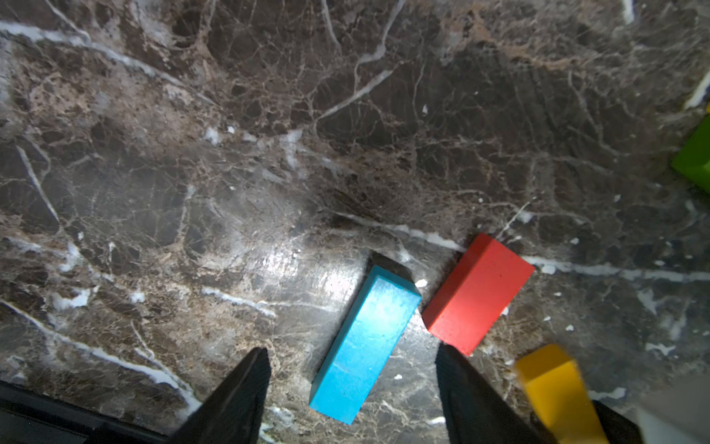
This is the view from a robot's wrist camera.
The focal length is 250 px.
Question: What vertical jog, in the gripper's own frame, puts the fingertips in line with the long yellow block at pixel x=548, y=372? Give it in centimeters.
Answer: Go 5.8 centimeters down.

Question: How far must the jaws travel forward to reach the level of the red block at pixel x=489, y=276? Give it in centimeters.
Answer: 4.4 centimeters in the pointing direction.

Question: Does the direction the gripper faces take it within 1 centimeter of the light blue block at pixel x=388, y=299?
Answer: No

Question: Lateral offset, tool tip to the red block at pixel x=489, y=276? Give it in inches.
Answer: My estimate is 3.0 inches to the right.

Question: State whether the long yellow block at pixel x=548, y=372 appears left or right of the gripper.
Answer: right

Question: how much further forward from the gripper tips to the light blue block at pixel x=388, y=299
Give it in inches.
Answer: About 1.6 inches.

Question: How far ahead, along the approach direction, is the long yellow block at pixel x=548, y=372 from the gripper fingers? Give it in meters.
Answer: Roughly 0.031 meters.

